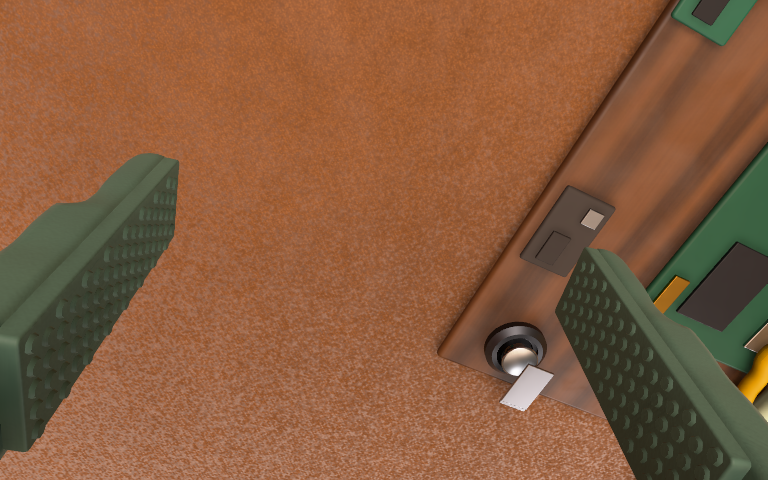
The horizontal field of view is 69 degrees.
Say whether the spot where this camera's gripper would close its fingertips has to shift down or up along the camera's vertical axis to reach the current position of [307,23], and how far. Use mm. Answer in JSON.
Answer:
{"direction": "up", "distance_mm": 178}

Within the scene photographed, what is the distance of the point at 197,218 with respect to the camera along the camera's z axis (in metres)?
0.538

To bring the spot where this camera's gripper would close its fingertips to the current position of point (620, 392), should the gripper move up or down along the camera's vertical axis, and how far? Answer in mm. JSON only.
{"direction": "down", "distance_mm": 32}

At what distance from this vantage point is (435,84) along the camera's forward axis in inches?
18.97

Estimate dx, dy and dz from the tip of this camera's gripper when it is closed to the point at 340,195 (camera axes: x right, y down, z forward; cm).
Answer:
(-4.1, -4.3, 38.3)

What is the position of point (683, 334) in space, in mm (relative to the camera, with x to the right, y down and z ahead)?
(62, 20, 116)

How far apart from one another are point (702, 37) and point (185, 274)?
1.691 feet

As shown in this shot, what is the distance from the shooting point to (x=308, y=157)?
511 mm

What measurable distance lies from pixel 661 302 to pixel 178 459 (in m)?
0.589

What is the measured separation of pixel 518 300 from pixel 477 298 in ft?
0.139

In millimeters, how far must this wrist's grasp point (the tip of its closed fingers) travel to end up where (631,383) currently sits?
67

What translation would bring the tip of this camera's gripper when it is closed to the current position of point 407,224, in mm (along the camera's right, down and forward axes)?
(24, -16, 399)

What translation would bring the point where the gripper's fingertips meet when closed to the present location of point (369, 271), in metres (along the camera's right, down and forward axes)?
(-0.014, 0.032, 0.423)

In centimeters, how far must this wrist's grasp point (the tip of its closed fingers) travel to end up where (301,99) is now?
36.8

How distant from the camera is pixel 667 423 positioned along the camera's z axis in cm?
10.3

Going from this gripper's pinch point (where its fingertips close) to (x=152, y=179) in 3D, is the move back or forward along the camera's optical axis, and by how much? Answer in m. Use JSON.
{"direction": "back", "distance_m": 0.024}

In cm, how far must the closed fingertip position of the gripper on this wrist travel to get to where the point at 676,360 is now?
7.2

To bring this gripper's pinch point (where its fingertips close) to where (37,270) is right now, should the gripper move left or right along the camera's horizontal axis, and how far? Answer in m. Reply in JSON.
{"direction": "left", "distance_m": 0.052}

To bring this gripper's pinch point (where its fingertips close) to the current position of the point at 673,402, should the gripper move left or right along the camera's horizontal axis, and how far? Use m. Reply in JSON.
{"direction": "right", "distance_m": 0.053}

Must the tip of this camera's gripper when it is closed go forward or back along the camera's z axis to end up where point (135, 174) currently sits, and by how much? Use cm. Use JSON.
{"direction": "back", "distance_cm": 2.5}
